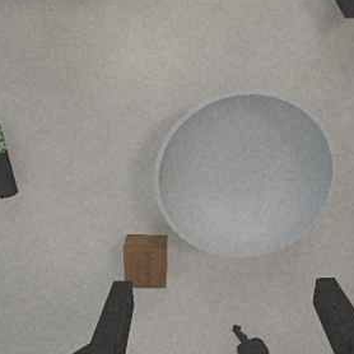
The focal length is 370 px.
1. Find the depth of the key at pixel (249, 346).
The camera is 32.7 centimeters from the key at pixel (249, 346).
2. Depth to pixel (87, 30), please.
The camera is 23.1 centimeters from pixel (87, 30).
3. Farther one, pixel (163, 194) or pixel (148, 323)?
Pixel (148, 323) is deeper.
